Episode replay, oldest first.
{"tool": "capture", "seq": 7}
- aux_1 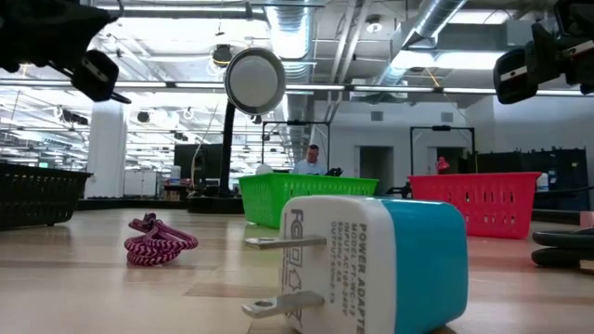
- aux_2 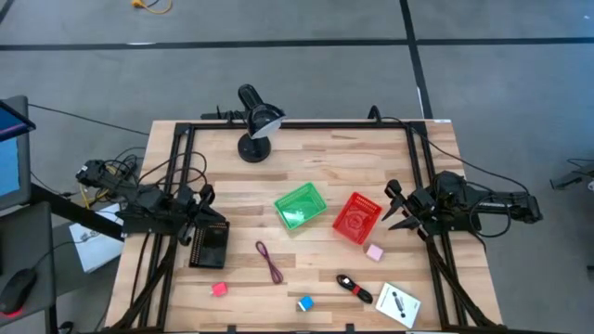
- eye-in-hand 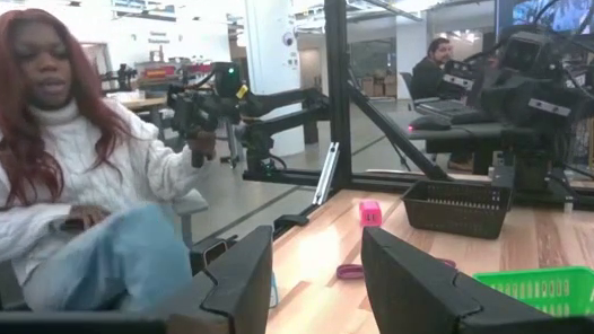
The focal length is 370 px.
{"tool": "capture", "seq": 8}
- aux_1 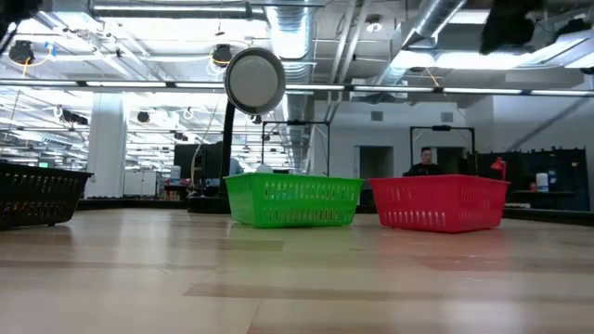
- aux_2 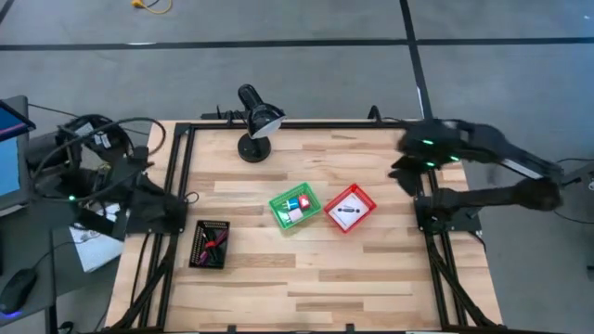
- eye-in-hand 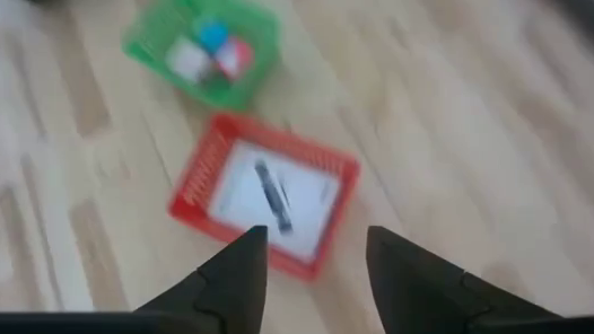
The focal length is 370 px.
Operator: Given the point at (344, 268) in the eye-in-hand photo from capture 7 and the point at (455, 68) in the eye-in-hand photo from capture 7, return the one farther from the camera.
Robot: The point at (455, 68) in the eye-in-hand photo from capture 7.
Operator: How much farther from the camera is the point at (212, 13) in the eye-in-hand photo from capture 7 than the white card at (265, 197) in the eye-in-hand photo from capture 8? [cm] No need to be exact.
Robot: 415 centimetres.
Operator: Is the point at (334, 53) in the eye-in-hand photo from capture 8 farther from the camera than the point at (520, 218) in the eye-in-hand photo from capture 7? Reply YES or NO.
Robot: NO.
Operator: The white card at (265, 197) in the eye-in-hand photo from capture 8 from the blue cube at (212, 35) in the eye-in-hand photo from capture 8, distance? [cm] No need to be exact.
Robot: 19 centimetres.
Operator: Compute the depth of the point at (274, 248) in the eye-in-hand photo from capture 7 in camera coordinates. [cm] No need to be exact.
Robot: 58 centimetres.
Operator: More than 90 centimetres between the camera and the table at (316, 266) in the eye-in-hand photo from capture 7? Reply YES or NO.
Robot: NO.
